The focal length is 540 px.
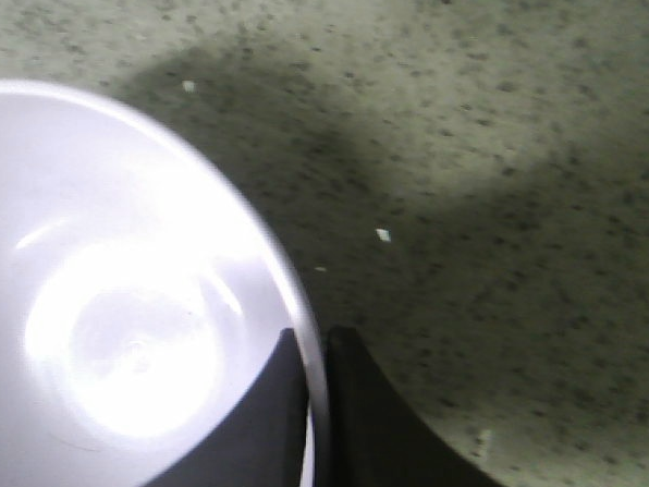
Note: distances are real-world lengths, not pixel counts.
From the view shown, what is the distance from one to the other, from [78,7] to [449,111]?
11.3cm

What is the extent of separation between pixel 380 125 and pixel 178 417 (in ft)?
0.318

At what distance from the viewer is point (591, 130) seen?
125 millimetres

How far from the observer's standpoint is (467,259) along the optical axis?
135 mm

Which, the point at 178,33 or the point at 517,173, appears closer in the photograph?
the point at 517,173

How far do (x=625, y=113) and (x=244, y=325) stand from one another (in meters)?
0.105

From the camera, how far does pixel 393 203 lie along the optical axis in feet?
0.453

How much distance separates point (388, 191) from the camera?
138mm

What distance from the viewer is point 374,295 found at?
5.58 inches

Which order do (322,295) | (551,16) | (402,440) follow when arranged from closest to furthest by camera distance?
(402,440), (551,16), (322,295)

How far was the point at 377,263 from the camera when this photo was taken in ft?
0.462

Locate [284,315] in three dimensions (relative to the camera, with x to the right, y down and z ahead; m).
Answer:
(-0.010, 0.018, 0.134)

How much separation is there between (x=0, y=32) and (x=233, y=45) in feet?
0.265

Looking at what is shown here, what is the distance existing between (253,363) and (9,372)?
70 millimetres

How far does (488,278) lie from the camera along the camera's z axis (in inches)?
5.26

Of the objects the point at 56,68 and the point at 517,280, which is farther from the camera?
the point at 56,68

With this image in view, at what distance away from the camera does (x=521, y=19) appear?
127 mm

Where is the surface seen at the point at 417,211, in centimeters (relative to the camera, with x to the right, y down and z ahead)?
(2.4, -0.8, 13.7)

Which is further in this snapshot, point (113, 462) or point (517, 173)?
point (113, 462)

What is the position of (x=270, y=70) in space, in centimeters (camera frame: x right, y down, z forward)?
(-1.4, -4.6, 14.4)

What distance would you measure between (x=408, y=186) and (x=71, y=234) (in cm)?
9.2

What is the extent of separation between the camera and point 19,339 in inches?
6.04

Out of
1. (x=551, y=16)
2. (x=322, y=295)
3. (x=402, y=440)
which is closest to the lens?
(x=402, y=440)
